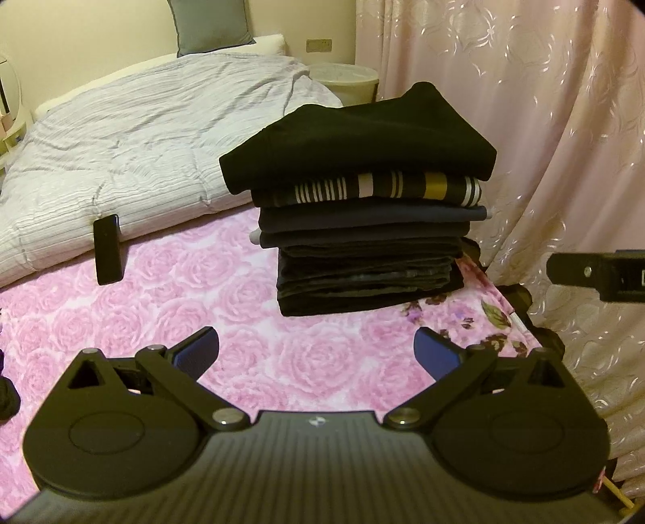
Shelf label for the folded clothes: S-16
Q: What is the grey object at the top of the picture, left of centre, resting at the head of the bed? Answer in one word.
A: Cushion
Q: Estimate the true distance between the spot at pixel (255, 33) and the spot at pixel (314, 325). (in millimetres) Number only.
A: 1805
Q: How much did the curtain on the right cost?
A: Can't tell from the photo.
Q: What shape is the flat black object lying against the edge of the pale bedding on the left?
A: It is a narrow rectangle.
Q: how far away is the black garment at (355, 136) from the camera in this shot
(in millimetres) Number only.
A: 350
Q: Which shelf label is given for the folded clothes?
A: S-16
